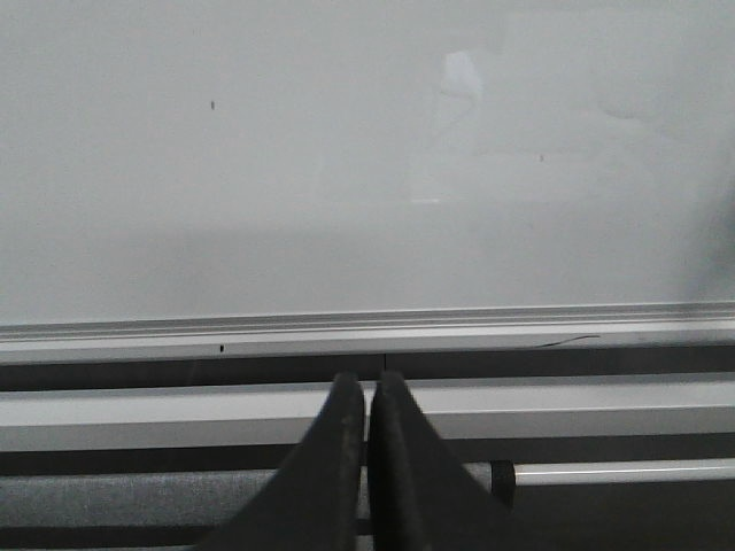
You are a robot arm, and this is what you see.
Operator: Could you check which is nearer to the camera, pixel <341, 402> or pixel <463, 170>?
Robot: pixel <341, 402>
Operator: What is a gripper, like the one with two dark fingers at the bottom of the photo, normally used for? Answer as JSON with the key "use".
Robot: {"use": "grasping and holding objects so they can be picked up or moved"}
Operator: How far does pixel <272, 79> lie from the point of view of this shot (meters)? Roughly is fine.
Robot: 0.18
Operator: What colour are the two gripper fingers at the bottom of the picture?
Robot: Black or very dark grey
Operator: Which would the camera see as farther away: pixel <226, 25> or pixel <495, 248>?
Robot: pixel <495, 248>
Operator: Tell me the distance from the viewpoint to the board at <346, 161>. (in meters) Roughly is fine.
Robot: 0.19
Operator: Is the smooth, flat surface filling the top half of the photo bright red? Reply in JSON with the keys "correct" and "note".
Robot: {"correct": false, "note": "The surface is not bright red; it is a pale greyish white."}
